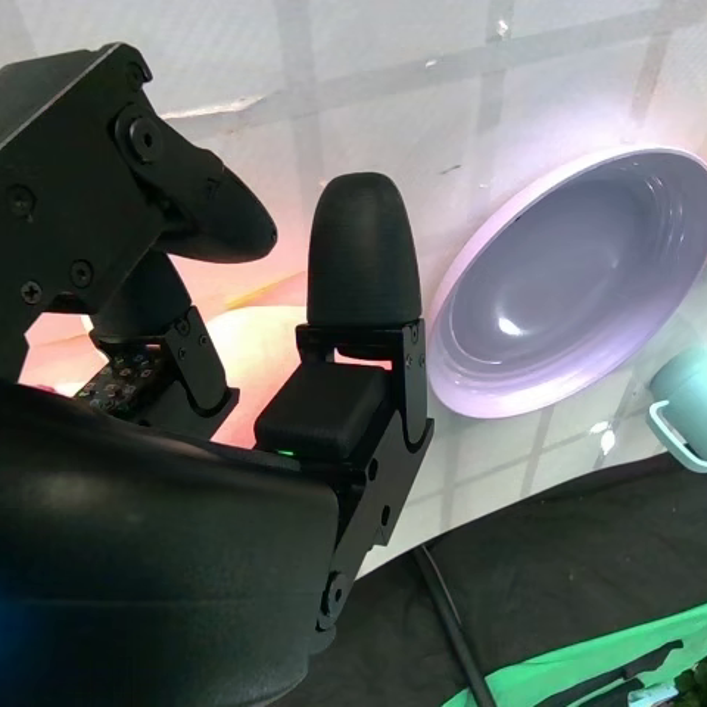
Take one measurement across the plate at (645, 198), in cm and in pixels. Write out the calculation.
Real size ≈ 18.8 cm
Opposite edges: (444, 404), (694, 154)
Size in pixels = sqrt((694 - 444)^2 + (404 - 154)^2) = 354 px
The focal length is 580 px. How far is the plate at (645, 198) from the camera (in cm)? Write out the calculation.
Depth = focal length * real size / size in pixels = 580 * 18.8 / 354 = 30.8 cm
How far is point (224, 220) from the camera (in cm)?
10.8
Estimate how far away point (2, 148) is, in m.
0.069
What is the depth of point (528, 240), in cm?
32.6
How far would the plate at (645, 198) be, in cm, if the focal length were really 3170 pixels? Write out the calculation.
Depth = focal length * real size / size in pixels = 3170 * 18.8 / 354 = 168.4 cm
